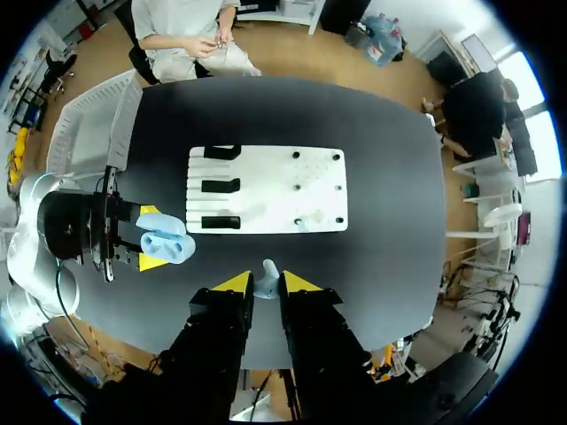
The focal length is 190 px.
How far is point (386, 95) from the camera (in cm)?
123.0
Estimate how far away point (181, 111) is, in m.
0.329
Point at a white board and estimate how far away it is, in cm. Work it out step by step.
Position in the image: (288, 194)
Opposite edges: (267, 146), (267, 233)
Size in the image = 233 - 146 = 87 px
True size ≈ 15.6 cm
Distance = focal length × true size / size in the image = 190 × 15.6 / 87 = 34.1 cm
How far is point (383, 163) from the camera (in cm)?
36.0
